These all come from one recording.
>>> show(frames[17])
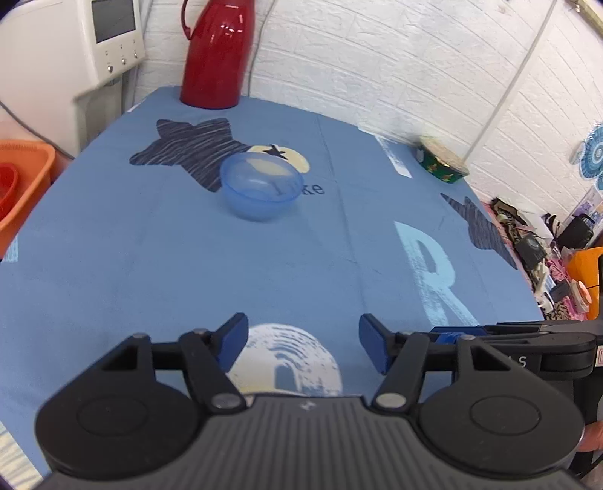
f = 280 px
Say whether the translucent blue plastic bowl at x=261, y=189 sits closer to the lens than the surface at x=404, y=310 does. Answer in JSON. {"result": false}
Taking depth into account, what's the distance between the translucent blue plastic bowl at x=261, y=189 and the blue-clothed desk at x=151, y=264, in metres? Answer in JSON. {"result_m": 0.189}
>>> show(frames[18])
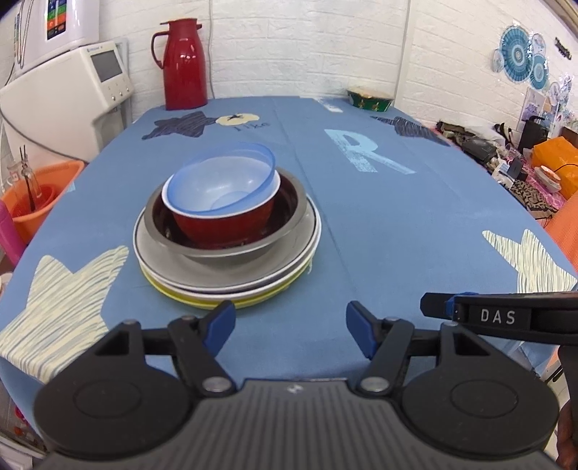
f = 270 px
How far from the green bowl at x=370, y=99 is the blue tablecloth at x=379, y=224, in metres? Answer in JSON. {"result_m": 0.617}
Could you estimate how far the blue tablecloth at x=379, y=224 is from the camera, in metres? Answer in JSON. {"result_m": 0.325}
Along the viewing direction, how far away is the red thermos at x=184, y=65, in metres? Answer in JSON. {"result_m": 0.623}
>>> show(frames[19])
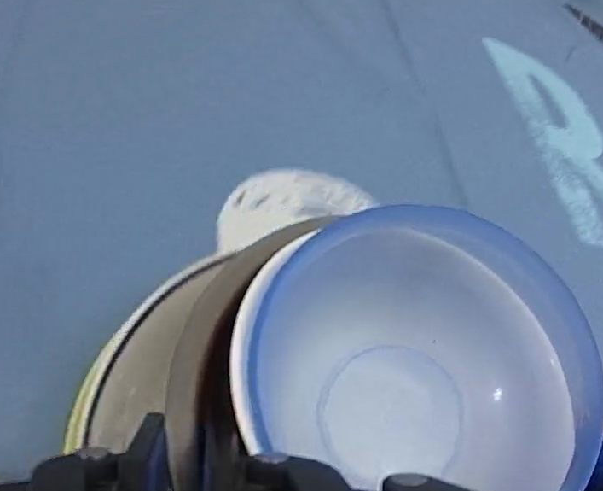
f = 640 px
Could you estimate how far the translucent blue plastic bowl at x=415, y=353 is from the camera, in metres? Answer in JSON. {"result_m": 0.188}
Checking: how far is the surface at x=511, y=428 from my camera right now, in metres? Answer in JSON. {"result_m": 0.179}
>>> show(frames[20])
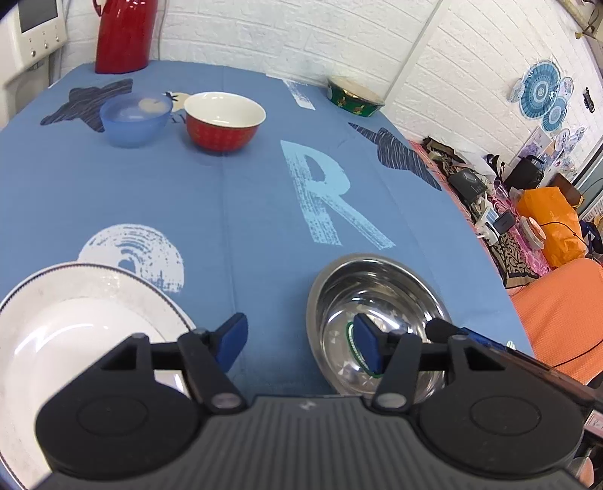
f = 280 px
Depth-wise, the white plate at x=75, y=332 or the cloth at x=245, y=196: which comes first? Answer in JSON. {"result": "white plate"}
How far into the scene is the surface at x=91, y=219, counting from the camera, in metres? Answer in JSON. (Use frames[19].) {"result_m": 0.262}
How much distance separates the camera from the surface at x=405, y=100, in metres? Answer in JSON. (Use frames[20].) {"result_m": 0.802}
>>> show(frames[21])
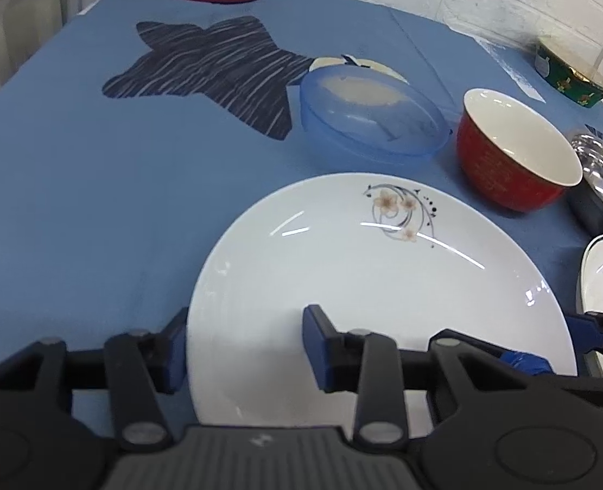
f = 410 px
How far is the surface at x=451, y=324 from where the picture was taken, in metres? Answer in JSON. {"result_m": 0.192}
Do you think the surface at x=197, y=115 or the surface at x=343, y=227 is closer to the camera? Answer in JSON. {"result": "surface at x=343, y=227"}
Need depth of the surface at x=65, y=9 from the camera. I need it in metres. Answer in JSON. {"result_m": 0.508}
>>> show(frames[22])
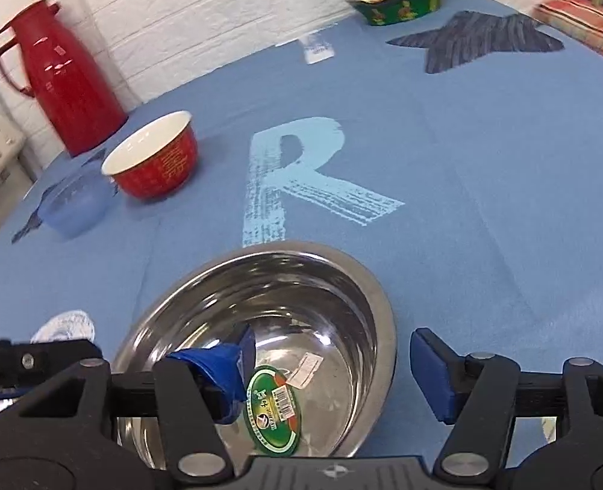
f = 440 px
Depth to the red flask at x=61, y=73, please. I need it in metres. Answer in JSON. {"result_m": 0.689}
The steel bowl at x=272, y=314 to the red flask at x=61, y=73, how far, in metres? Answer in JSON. {"result_m": 0.718}
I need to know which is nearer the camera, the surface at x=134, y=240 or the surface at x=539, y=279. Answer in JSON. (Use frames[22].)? {"result": "surface at x=539, y=279"}
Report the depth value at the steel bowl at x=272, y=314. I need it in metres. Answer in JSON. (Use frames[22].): {"result_m": 0.220}
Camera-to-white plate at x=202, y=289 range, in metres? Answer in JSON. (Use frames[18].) {"result_m": 0.188}
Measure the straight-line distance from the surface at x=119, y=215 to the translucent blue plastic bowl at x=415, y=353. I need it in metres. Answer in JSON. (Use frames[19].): {"result_m": 0.147}
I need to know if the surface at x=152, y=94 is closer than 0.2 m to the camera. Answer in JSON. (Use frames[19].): {"result": false}
